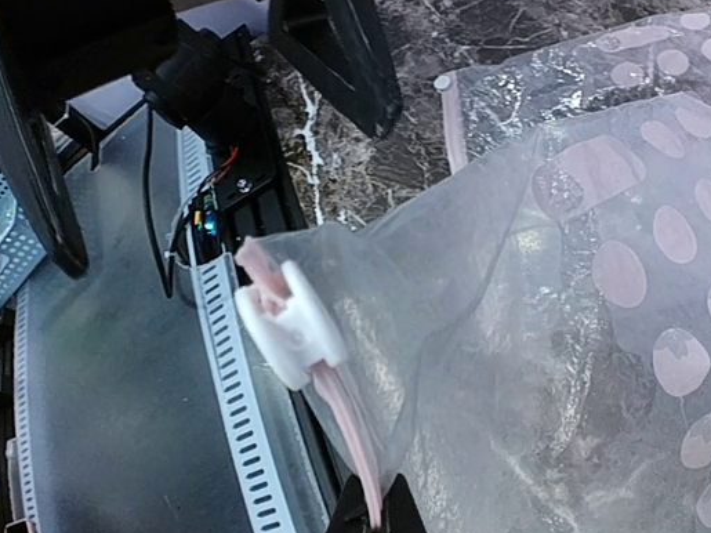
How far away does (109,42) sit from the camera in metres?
0.119

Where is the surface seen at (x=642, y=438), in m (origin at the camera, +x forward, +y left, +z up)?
(0.230, -0.167, -0.102)

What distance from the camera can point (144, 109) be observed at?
623 millimetres

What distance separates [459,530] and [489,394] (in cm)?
9.0

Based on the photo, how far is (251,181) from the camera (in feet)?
1.476

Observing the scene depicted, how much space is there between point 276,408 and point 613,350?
0.248 m

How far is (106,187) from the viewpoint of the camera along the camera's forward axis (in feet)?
1.922

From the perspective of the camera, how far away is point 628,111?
296mm

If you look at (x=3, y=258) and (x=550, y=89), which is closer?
(x=550, y=89)

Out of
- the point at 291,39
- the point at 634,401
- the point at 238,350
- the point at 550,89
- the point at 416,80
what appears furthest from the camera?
the point at 416,80

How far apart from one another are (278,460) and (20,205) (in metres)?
0.309

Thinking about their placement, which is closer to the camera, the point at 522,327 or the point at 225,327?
the point at 522,327

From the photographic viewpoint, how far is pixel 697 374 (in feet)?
0.731

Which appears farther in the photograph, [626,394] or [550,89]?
[550,89]

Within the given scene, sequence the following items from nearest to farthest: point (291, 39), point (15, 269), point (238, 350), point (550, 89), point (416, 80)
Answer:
point (291, 39) → point (550, 89) → point (238, 350) → point (416, 80) → point (15, 269)

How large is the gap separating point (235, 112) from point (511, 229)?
0.309 meters

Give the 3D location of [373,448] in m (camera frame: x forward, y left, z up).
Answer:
(0.078, -0.003, -0.032)

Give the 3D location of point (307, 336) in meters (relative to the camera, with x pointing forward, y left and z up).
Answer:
(0.074, 0.008, -0.011)

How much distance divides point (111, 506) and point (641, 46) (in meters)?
0.640

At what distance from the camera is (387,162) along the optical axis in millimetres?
401

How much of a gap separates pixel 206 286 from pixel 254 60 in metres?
0.303

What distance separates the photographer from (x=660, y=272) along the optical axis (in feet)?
0.812

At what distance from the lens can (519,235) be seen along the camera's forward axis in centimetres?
28.7
